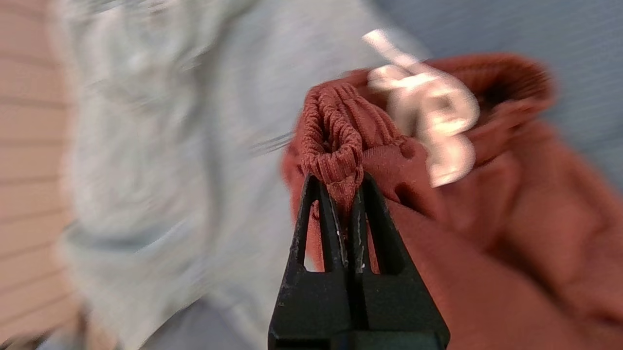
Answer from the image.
**Is distance camera to point column 135, row 189 smaller than 50 cm?**
yes

**Point column 542, row 142: less than 10 cm from camera?**
no

**Estimate depth: point column 231, row 283. In cm, please. No need to be exact.**
Roughly 33 cm.

**Please report the distance between the lens and point column 508, row 260. In cm, please. No need to be exact.**
Its depth is about 20 cm.

**I'd like the distance from the camera to point column 437, row 139. In cm, please. No need to be exact.**
I'd say 18 cm.

**How distant is point column 135, row 189 from point column 388, row 56? In cm, please. No need to be exact.**
Around 32 cm, point to point.

**Say whether point column 388, row 56 is located less than 40 cm from the camera that shot this.**
yes

**How far is point column 270, row 24 from where the picture was taken? In cm, please. No need to be exact.**
That's 28 cm.

